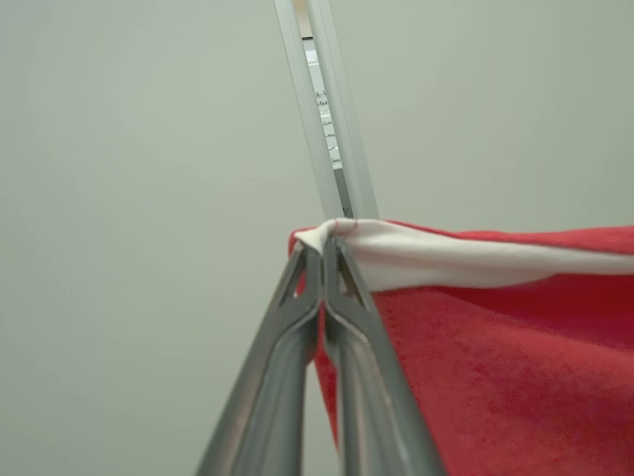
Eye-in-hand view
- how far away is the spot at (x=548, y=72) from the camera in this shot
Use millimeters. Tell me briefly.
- The spot at (x=548, y=72) lies at roughly 693 mm from the camera.
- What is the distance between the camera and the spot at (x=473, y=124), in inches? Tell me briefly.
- The camera is separated from the spot at (x=473, y=124) by 25.8 in.
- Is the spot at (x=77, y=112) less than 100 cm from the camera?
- yes
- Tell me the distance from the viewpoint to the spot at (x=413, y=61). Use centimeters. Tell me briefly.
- The distance from the camera to the spot at (x=413, y=61) is 64.1 cm.
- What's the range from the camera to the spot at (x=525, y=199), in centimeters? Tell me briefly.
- From where the picture was taken, the spot at (x=525, y=199) is about 66.3 cm away.
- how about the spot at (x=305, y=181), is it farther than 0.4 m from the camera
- yes
